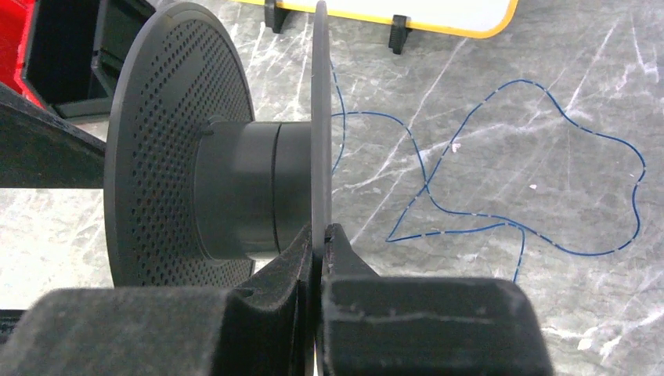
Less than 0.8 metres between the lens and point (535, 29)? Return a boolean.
True

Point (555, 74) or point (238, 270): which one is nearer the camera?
Point (238, 270).

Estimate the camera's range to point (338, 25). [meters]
0.388 metres.

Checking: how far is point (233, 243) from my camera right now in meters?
0.171 metres.

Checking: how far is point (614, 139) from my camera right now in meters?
0.293 metres.

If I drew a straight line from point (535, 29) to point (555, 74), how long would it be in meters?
0.050 metres.

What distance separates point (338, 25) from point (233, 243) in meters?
0.308 metres.

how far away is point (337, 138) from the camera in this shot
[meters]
0.365 metres.

